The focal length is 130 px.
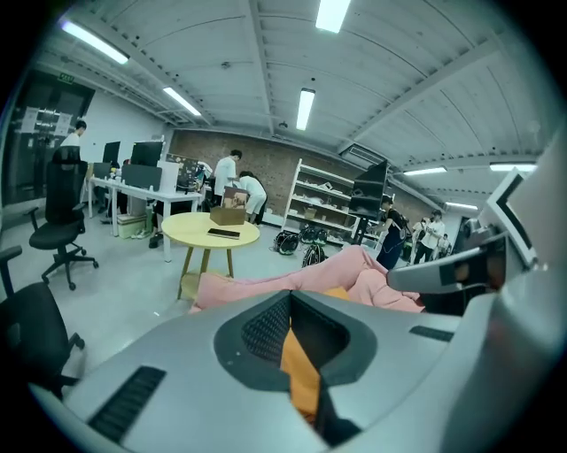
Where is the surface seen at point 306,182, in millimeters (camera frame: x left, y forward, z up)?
(-547, 3341, 1122)

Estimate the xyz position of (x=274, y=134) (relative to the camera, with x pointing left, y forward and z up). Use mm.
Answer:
(329, 3361, 2592)

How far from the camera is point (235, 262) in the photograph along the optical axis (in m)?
1.68

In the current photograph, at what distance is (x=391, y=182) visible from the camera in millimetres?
3497

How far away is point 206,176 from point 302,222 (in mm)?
2654

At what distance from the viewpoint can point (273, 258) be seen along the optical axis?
2066 millimetres

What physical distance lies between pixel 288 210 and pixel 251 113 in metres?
2.60

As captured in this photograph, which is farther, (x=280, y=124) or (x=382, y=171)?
(x=280, y=124)

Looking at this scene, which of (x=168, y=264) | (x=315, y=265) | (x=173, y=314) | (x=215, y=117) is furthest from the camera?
(x=215, y=117)

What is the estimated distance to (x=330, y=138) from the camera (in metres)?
3.13

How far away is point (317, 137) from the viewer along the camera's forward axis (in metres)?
3.30

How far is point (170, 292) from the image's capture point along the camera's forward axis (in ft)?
2.85

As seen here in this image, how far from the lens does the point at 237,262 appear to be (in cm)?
169.8

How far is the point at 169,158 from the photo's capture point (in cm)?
102.7

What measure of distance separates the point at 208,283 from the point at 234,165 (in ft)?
7.31

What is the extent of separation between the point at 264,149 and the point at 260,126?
676 mm

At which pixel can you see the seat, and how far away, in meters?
[293,279], 0.521 meters

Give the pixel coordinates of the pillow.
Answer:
[301,372]
